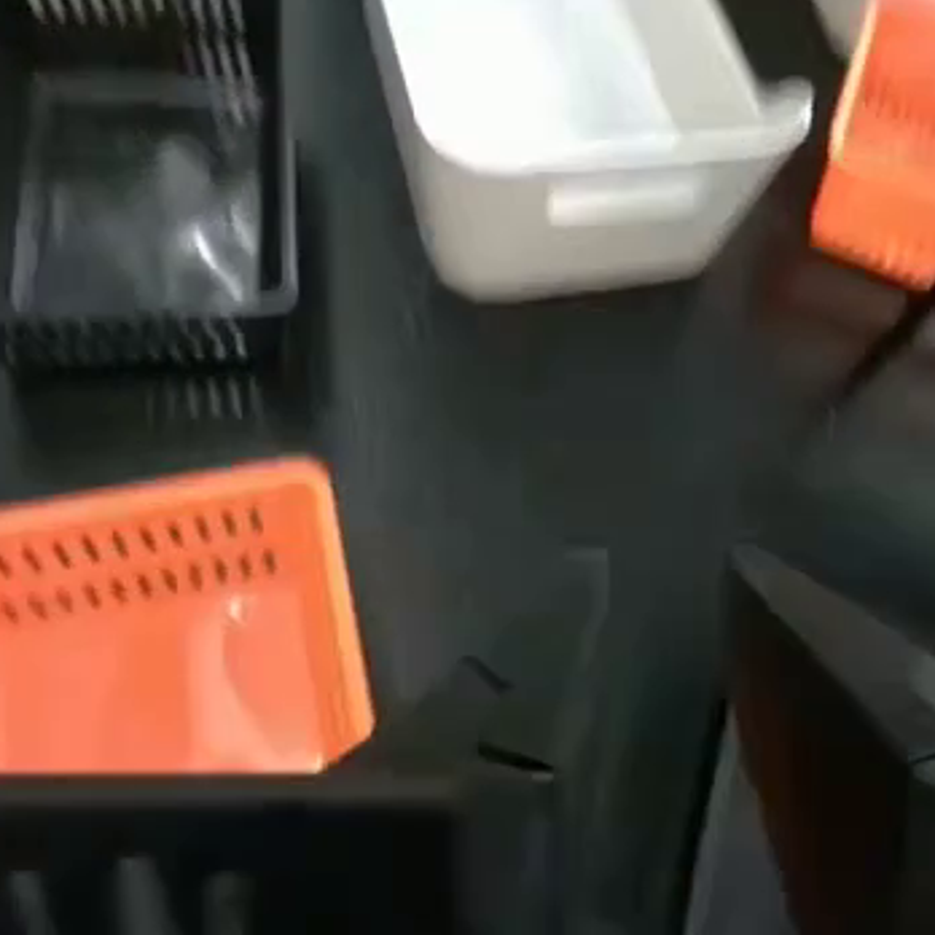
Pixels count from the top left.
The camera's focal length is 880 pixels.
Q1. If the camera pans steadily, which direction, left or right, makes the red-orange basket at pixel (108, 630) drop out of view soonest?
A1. right

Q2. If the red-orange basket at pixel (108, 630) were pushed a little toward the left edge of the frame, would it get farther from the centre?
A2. yes

